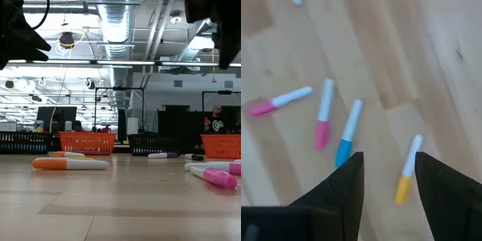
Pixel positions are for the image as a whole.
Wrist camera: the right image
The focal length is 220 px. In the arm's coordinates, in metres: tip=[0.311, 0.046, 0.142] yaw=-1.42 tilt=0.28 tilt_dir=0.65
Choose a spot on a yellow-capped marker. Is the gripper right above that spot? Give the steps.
Yellow-capped marker: at (407, 170)
Spot straight below the gripper: (395, 123)
Gap right in the image ~ 0.015 m
Gap up in the image ~ -0.057 m
Image right, in the arm's axes = (cos(yaw), sin(yaw)) = (cos(-1.42), sin(-1.42)) = (0.150, -0.989)
Image up, in the arm's axes = (-sin(yaw), cos(yaw)) = (0.989, 0.150)
Move = gap right * image right + gap up * image up = 0.015 * (0.150, -0.989) + (-0.057) * (0.989, 0.150) = (-0.054, -0.023) m
Target = tip + move = (0.311, 0.046) + (-0.054, -0.023) = (0.257, 0.023) m
Distance to move = sqrt((-0.054)**2 + (-0.023)**2) = 0.059 m
Lined up (within 0.02 m)? 0.059 >= 0.02, so no
